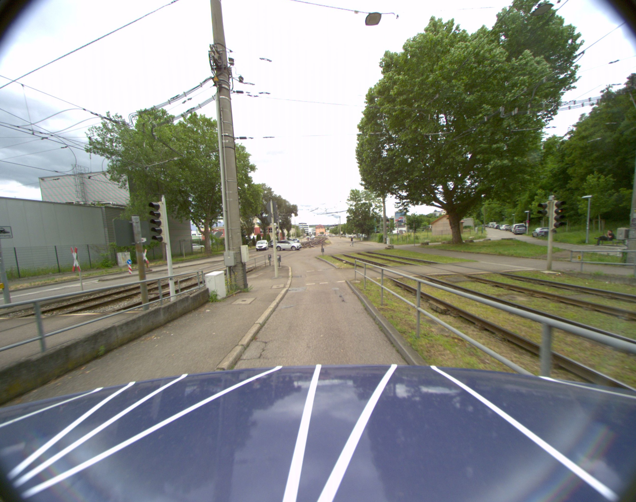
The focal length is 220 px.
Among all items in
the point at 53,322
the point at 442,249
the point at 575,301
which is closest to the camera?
the point at 575,301

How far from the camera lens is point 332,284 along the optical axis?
9644 millimetres

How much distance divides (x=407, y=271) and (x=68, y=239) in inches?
1332

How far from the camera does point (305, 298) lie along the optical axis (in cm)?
763

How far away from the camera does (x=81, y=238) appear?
2500 centimetres

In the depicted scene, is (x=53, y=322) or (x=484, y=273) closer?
(x=53, y=322)

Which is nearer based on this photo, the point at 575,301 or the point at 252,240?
the point at 575,301

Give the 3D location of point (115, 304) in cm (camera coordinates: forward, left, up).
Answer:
(1012, 923, -230)

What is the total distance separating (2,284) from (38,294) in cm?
779

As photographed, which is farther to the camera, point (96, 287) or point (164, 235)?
point (96, 287)

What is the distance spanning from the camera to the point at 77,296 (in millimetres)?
10983

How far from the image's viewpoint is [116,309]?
928 centimetres

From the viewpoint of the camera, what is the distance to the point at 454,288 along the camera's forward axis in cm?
815

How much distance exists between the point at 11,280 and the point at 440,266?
31660 mm

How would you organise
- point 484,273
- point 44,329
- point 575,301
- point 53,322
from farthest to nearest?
point 484,273 → point 53,322 → point 44,329 → point 575,301

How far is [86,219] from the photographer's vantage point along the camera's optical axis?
83.9 feet

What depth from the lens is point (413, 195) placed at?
23694mm

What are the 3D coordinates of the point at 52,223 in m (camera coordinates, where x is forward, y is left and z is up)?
(22.65, 27.10, 3.04)

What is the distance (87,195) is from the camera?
31254mm

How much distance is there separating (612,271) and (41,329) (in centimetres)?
2054

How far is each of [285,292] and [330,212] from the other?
3488 cm

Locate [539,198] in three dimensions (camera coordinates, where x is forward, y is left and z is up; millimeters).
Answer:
(39798, -39216, 9861)

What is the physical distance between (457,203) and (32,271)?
142 ft
